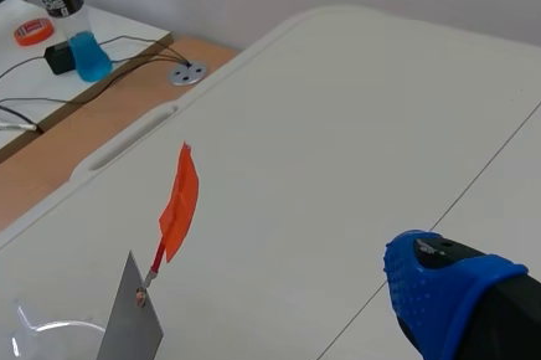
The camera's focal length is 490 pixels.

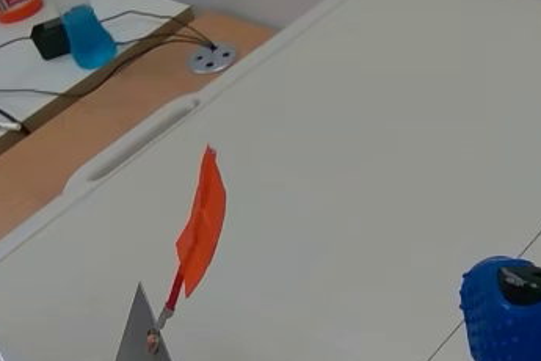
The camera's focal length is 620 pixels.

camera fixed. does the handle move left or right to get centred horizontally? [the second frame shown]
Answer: right
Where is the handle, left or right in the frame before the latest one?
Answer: left
